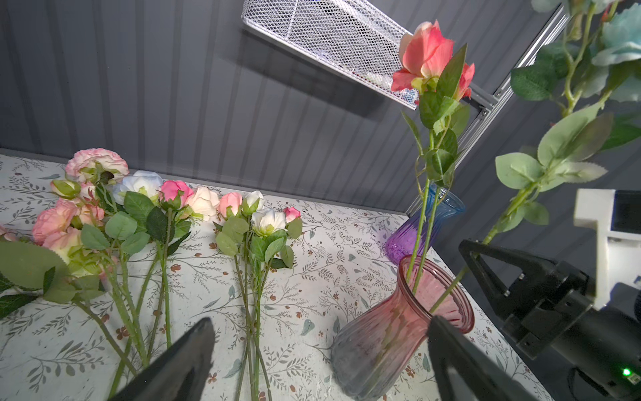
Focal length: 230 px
Input: In a swap of the pink vase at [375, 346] and the white bloom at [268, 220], is the white bloom's trip across the image toward the left or right?
1. right
2. left
Output: 1.
Input: If a point cloud filter discards everything nearer than a cutoff distance, which of the pink vase or the white bloom could survive while the other is cut?
1. the white bloom
2. the pink vase
Output: 1.
Input: To stack the white bloom on top of the pink vase, which way across the picture must the white bloom be moved, left or right?
1. left
2. right
Output: 2.
Input: If the picture were mirrored top-to-bottom, would the pink vase then sit nearer the bottom edge than the white bloom?
1. yes
2. no
Output: 2.
Input: If the white bloom were moved to exactly where the pink vase is, would it look smaller in the photo?
1. no
2. yes
Output: 1.
